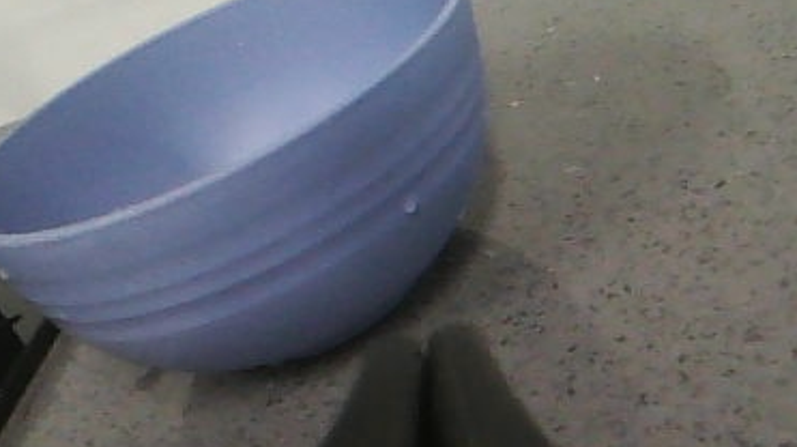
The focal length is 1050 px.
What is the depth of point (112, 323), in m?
0.243
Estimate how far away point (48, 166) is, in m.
0.313
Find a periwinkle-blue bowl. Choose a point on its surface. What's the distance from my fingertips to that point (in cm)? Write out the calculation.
Where the fingertips would meet: pixel (435, 409), depth ≈ 11.7 cm
Periwinkle-blue bowl: pixel (228, 200), depth ≈ 21.9 cm
Forward = object depth - fingertip depth = 21.9 - 11.7 = 10.2 cm
Right of the fingertips ≈ -4.3 cm
Down from the fingertips ≈ -1.6 cm
Total distance = √(forward² + right² + down²) = √(10.2² + (-4.3)² + (-1.6)²) = 11.2 cm
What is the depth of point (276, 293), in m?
0.235
